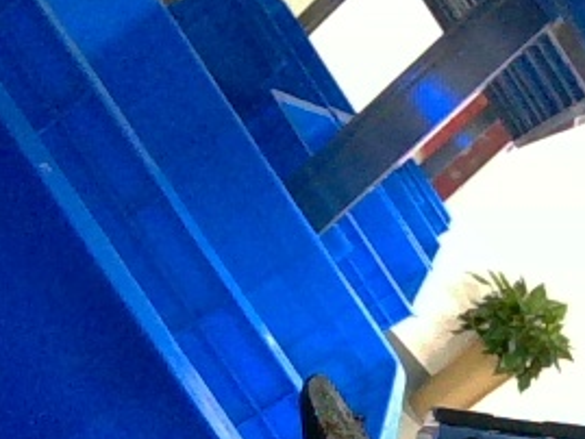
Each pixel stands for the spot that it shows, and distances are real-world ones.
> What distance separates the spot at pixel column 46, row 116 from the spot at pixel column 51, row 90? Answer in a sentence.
The estimated distance from the spot at pixel column 51, row 90 to the spot at pixel column 46, row 116 is 0.016 meters.
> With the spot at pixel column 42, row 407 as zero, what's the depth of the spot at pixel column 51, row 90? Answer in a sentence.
The additional distance from the camera to the spot at pixel column 51, row 90, beyond the spot at pixel column 42, row 407, is 0.197 meters.
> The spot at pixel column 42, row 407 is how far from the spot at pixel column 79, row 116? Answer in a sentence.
The spot at pixel column 42, row 407 lies at a distance from the spot at pixel column 79, row 116 of about 0.242 meters.
